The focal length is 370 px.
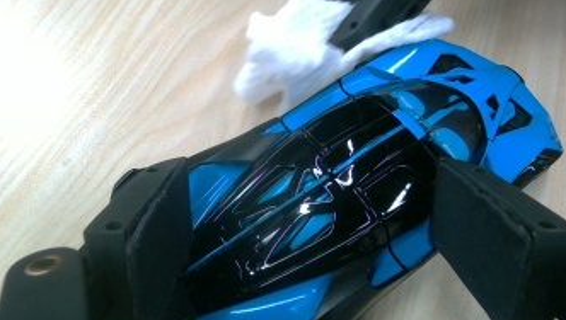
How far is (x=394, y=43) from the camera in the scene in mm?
136

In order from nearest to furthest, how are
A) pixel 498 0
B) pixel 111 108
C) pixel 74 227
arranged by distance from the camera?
pixel 74 227 → pixel 111 108 → pixel 498 0

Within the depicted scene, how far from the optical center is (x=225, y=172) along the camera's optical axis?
0.10 meters

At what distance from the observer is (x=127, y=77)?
0.16 meters

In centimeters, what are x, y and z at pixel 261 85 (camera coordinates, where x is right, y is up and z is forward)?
(-0.8, 2.9, 14.2)

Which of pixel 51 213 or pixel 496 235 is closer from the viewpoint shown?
pixel 496 235

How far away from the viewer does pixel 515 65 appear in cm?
16.2

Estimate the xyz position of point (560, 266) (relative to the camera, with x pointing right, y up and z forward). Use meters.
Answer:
(0.046, -0.018, 0.061)

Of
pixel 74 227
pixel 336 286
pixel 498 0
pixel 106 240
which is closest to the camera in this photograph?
pixel 106 240

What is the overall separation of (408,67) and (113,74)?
12.5cm

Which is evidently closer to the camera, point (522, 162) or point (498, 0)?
point (522, 162)

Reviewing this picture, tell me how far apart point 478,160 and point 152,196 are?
85 millimetres

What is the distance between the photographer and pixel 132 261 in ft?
0.20

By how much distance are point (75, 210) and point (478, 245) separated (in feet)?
0.42

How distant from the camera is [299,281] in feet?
0.27

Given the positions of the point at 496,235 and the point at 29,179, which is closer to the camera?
the point at 496,235

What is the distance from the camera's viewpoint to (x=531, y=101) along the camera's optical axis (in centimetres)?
11.6

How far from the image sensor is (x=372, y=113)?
0.10 metres

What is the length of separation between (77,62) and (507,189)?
0.577 feet

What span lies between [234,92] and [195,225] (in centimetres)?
8.1

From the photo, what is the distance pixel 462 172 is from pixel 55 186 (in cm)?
13.8

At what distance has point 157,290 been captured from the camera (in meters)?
0.07

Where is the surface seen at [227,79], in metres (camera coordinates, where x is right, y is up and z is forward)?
(-0.024, 0.035, 0.161)
